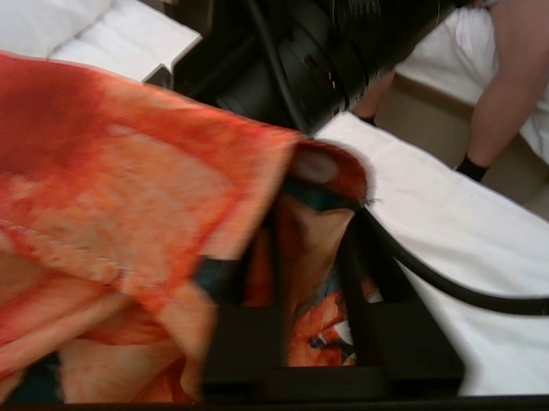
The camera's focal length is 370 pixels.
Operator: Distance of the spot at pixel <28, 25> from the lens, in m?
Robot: 0.721 meters
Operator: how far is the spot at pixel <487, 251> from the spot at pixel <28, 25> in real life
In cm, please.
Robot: 89.8 centimeters
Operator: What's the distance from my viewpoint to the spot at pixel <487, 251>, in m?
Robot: 0.497 meters
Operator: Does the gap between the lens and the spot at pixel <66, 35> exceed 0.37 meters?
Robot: yes
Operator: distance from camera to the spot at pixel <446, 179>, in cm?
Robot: 57.9 centimeters
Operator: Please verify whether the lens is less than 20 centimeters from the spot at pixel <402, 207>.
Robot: no
